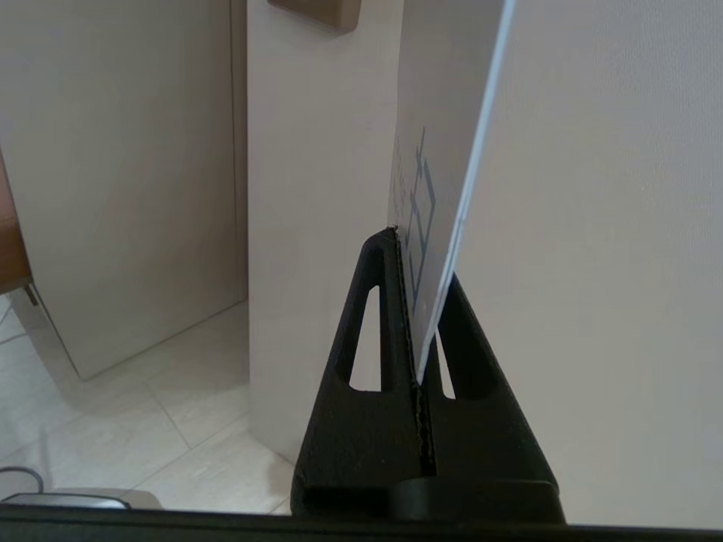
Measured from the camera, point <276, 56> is 0.357 meters away.
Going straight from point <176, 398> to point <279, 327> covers 0.510 meters.
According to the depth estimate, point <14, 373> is 1.002 meters from the camera.
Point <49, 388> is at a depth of 0.991 meters.
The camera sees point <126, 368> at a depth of 1.057 meters.
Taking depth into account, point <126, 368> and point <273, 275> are 0.662 meters apart.
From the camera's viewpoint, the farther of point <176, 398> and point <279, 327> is point <176, 398>.
